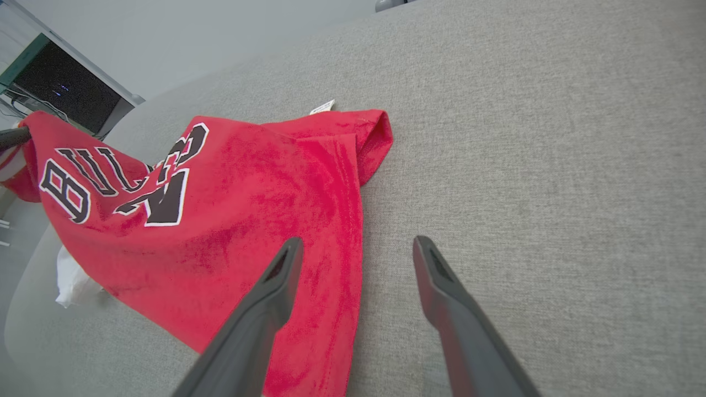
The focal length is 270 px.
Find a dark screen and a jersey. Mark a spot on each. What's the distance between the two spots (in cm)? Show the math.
Dark screen: pixel (66, 90), depth ≈ 130.1 cm
Jersey: pixel (232, 221), depth ≈ 17.3 cm
Difference across the image ≈ 148.5 cm
Depth difference = 130.1 - 17.3 = 112.8 cm
Total distance = √(difference across the image² + depth difference²) = √(148.5² + 112.8²) = 186.5 cm
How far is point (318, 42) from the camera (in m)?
0.337
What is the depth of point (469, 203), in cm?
15.0
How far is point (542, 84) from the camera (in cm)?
17.0
